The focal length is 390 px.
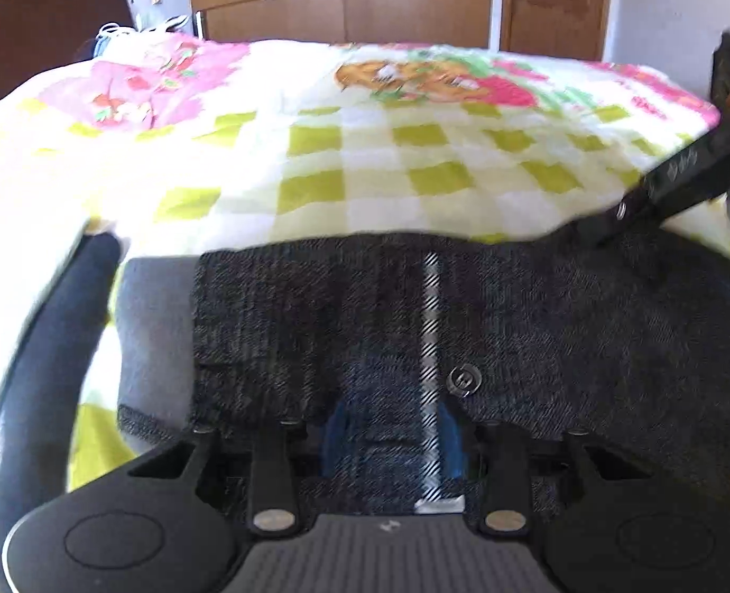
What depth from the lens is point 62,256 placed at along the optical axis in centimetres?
19.5

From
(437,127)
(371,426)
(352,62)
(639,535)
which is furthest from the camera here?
(352,62)

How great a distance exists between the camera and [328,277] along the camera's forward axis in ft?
0.573

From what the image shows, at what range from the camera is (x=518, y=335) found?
0.613 feet

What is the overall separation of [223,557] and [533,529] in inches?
2.02

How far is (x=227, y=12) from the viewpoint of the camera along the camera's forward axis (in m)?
1.720

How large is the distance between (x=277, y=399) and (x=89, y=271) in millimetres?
170

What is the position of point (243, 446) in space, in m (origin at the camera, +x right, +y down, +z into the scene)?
(-0.030, 0.036, 0.089)

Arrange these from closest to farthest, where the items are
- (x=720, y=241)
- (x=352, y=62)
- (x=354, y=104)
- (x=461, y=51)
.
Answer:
(x=720, y=241) < (x=354, y=104) < (x=352, y=62) < (x=461, y=51)

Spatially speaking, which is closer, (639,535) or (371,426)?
(639,535)

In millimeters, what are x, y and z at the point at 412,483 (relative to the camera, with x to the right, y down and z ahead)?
(19, 77, 148)

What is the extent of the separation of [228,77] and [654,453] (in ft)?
3.006

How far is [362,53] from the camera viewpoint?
89.9 cm

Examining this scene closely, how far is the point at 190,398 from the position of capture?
150 mm

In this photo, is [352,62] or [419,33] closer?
[352,62]

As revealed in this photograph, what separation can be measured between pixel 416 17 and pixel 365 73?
1.672m

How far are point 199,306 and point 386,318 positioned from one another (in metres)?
0.083

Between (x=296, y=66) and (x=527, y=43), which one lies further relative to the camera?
(x=527, y=43)

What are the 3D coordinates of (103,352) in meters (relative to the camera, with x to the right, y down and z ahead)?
(-0.163, 0.032, 0.204)

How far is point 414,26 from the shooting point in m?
1.878

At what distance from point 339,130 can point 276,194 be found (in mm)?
150

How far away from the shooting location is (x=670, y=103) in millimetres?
688

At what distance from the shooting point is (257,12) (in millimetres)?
1746
